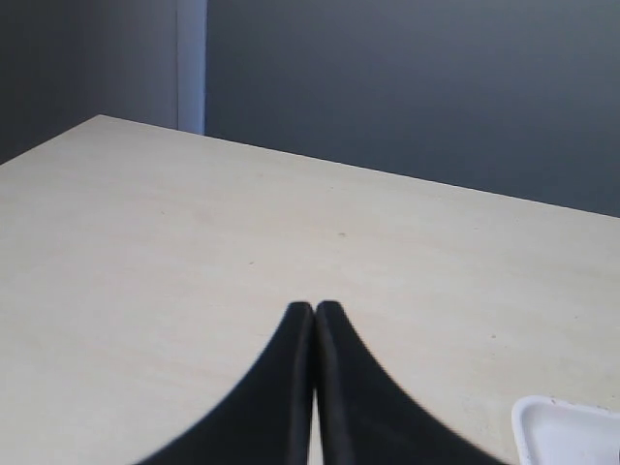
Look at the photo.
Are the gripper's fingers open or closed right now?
The gripper is closed.

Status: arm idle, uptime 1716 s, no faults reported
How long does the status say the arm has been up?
The reported uptime is 1716 s.

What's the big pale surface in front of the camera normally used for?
Putting or working on things

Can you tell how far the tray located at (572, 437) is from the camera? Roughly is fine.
approx. 13 in

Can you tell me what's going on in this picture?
Dark gripper fingers point out over a mostly bare, light-coloured tabletop, with part of a white tray or plate in the bottom right corner and a dark grey background behind.

